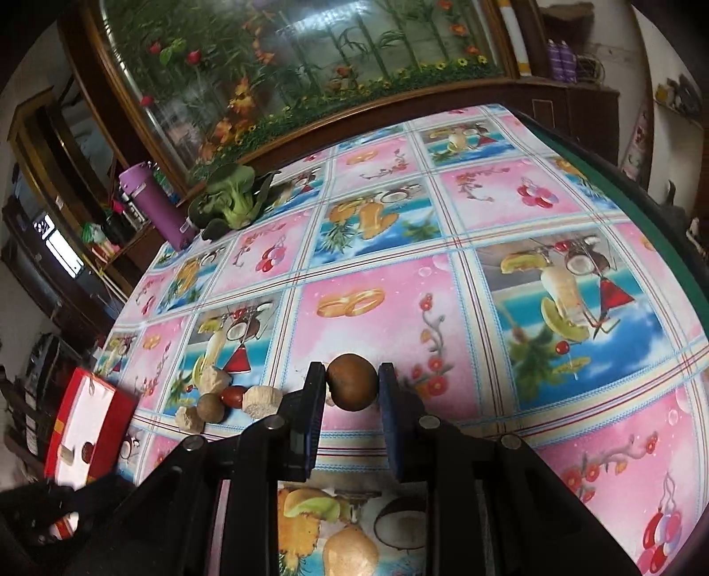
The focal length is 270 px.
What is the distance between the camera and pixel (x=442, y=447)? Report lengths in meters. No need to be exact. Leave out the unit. 0.06
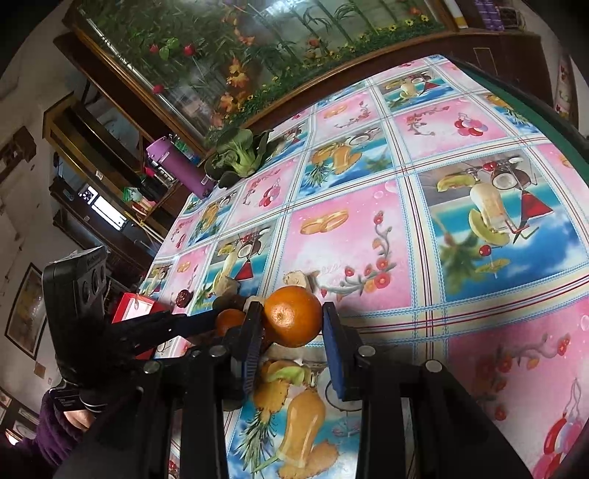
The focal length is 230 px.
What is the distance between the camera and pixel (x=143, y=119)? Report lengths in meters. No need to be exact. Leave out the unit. 1.19
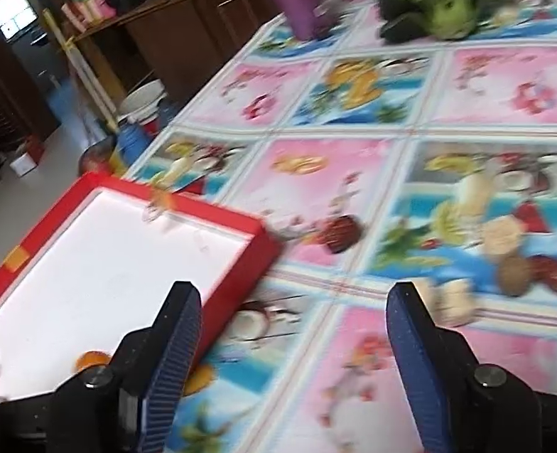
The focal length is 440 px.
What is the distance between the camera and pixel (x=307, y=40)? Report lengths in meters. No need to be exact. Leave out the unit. 0.53
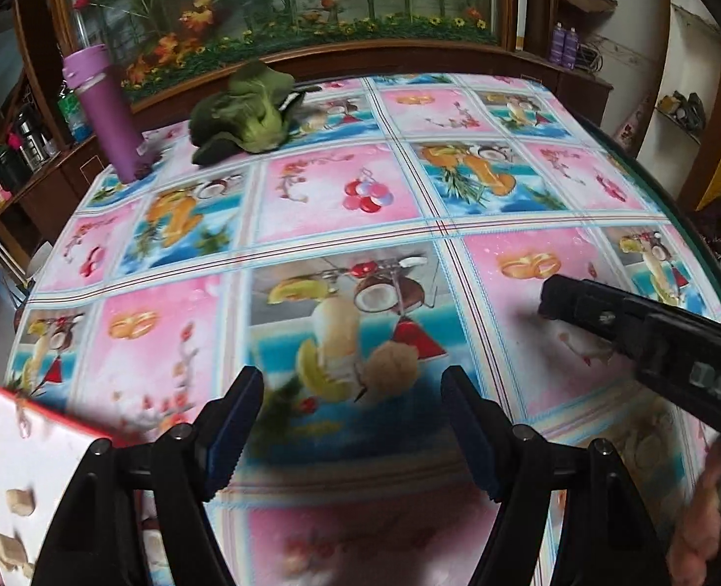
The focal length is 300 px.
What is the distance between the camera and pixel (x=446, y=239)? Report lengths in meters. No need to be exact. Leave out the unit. 0.19
